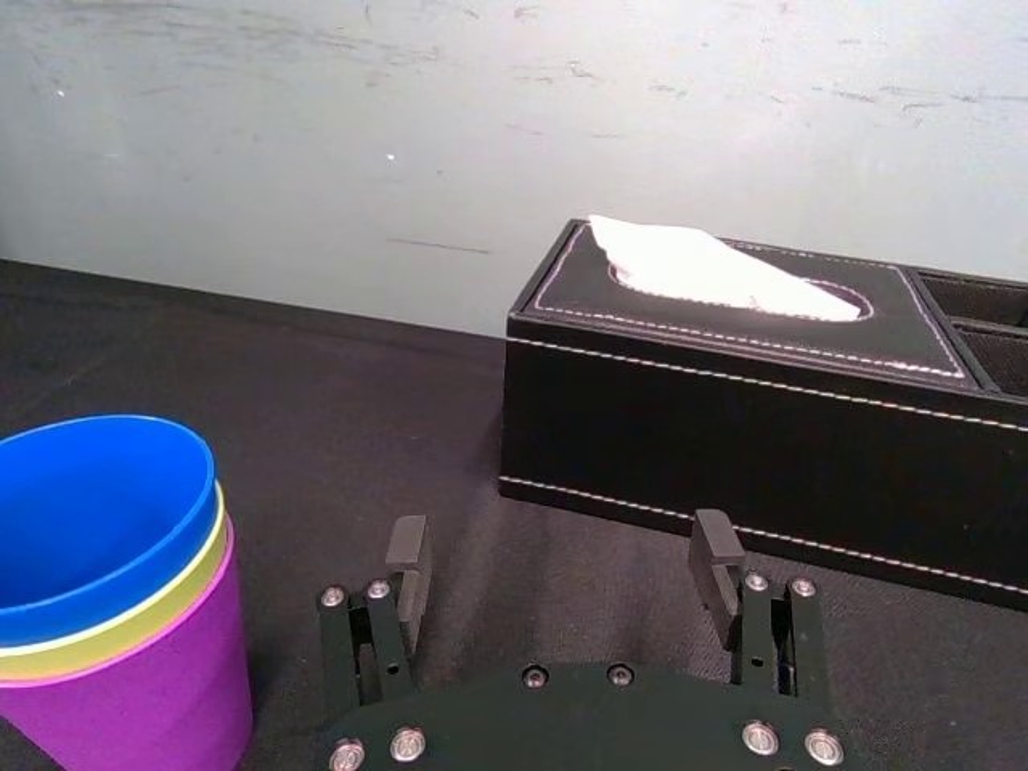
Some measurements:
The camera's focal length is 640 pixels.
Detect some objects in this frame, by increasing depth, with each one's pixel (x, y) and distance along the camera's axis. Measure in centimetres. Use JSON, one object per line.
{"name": "yellow plastic cup", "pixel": [129, 630], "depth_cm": 13.0}
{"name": "purple plastic cup", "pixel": [179, 701], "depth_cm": 15.2}
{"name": "blue plastic cup", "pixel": [98, 514], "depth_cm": 17.7}
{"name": "black leather tissue box", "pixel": [890, 444], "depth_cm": 23.0}
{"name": "white tissue", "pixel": [677, 262], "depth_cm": 27.3}

